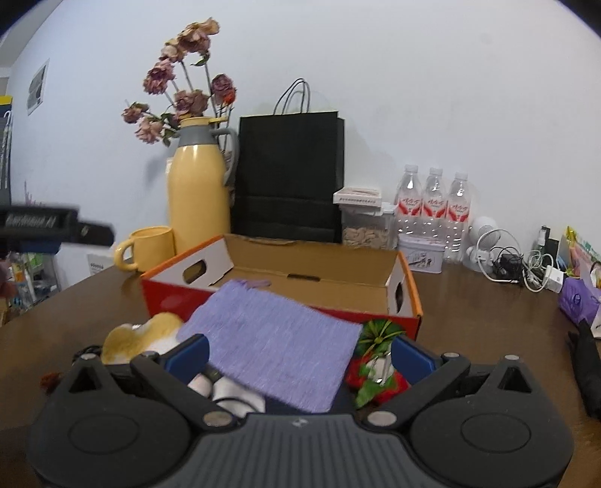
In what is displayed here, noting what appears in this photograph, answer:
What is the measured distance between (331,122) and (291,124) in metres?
0.09

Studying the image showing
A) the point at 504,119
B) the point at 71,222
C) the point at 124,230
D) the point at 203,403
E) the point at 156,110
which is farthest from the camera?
the point at 124,230

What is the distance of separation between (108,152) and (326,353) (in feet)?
3.87

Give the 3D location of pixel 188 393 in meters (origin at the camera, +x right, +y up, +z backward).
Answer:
(-0.029, -0.032, -0.064)

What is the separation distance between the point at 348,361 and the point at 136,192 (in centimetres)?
100.4

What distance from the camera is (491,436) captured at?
4.1 cm

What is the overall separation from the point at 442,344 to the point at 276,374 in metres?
0.23

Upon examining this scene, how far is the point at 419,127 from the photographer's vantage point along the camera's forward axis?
22.56 inches

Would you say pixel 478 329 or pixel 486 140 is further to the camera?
pixel 486 140

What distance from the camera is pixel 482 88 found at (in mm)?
477

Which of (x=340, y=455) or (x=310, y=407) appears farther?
(x=310, y=407)

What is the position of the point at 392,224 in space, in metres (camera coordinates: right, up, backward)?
(0.204, 0.103, -0.593)

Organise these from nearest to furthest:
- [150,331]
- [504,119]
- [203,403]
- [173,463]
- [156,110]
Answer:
1. [173,463]
2. [203,403]
3. [150,331]
4. [504,119]
5. [156,110]

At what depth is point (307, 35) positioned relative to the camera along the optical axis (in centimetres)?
55.4

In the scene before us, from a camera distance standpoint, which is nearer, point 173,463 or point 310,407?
point 173,463

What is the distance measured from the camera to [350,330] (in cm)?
24.2

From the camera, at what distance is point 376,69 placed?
1.796 feet

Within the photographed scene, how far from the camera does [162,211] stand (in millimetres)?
876

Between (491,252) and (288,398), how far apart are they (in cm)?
63.2

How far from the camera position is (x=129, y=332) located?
229mm

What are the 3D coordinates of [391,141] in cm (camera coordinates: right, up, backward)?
(22.2, 31.7, -60.7)

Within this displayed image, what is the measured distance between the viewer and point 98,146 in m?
0.88

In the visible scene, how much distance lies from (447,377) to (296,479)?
57 millimetres
